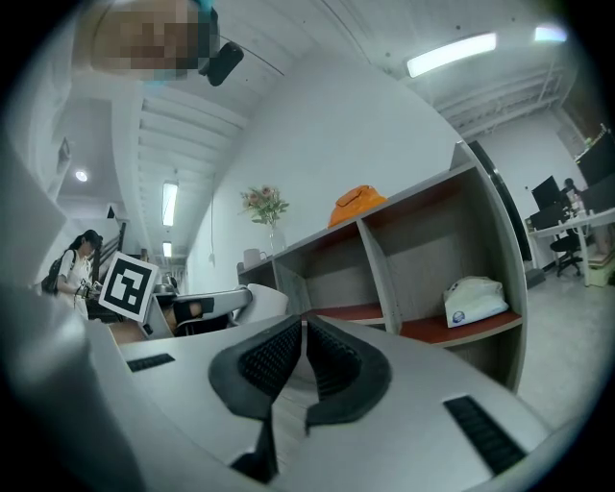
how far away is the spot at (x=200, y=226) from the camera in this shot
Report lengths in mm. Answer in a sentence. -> From where the picture was taken, the spot at (x=200, y=226) is about 2098 millimeters away.
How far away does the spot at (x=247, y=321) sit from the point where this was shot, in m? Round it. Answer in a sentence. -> The camera sees the spot at (x=247, y=321) at a depth of 0.20 meters.
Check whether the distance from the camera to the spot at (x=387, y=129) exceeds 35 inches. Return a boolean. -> False
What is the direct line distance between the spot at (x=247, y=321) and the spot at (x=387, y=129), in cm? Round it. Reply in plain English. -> Straight-line distance, the spot at (x=247, y=321) to the spot at (x=387, y=129): 64 centimeters.
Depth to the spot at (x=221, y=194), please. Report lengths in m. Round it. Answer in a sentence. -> The spot at (x=221, y=194) is at a depth of 1.40 meters.
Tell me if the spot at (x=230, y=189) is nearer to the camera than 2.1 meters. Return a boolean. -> True
